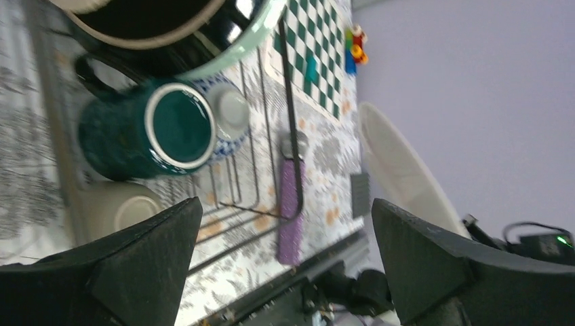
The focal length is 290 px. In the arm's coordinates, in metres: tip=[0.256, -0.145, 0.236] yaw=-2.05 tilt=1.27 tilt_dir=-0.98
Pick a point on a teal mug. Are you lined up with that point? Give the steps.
Teal mug: pixel (146, 127)
Going straight down, the gripper lands at: (130, 201)
Offset right in the image ≈ -0.009 m, after correcting for the viewing angle (in raw pixels, the point is right of the landing spot)
Offset up in the image ≈ 0.054 m
Image right, in the arm's axes = (cos(yaw), sin(yaw)) = (cos(-2.05), sin(-2.05)) = (-0.461, -0.887)
Image up, in the arm's axes = (-sin(yaw), cos(yaw)) = (0.887, -0.461)
Move = offset right × image right + offset up × image up = -0.009 × (-0.461, -0.887) + 0.054 × (0.887, -0.461) = (0.052, -0.017) m
Target = tip + move = (0.256, -0.145) + (0.052, -0.017) = (0.308, -0.162) m
Distance to move = √(0.052² + (-0.017)²) = 0.055 m
Lined up (within 0.02 m)? 0.055 ≥ 0.02, so no
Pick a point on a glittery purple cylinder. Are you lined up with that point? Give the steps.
Glittery purple cylinder: pixel (290, 231)
Going straight down, the gripper lands at: (130, 201)
Offset right in the image ≈ 0.312 m
Offset up in the image ≈ -0.052 m
Image right, in the arm's axes = (cos(yaw), sin(yaw)) = (cos(-2.05), sin(-2.05)) = (-0.461, -0.887)
Image up, in the arm's axes = (-sin(yaw), cos(yaw)) = (0.887, -0.461)
Move = offset right × image right + offset up × image up = 0.312 × (-0.461, -0.887) + (-0.052) × (0.887, -0.461) = (-0.190, -0.253) m
Target = tip + move = (0.256, -0.145) + (-0.190, -0.253) = (0.066, -0.398) m
Distance to move = √((-0.190)² + (-0.253)²) = 0.316 m
Lined up (within 0.02 m)? 0.316 ≥ 0.02, so no
